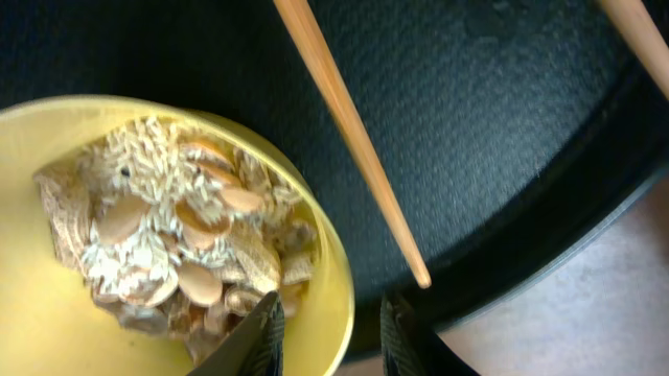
Moving forward 1.7 centimetres along where it's aimed, does the hand stay short of the beige-brown crumbly food scraps located at (179, 230)? (Y/N)
Y

Along the line the hand is pointing, how far ahead of the fingertips does the yellow bowl located at (43, 312) lie? Spell it out.
two centimetres

Determine the lateral and vertical displacement of the end effector required to align it with the yellow bowl located at (43, 312) in the end effector's frame. Spell it out.
left by ten centimetres / down by two centimetres

The gripper should point straight at the beige-brown crumbly food scraps located at (179, 230). How far must it move in each in-plane direction? Spell it out.
left by five centimetres / up by one centimetre

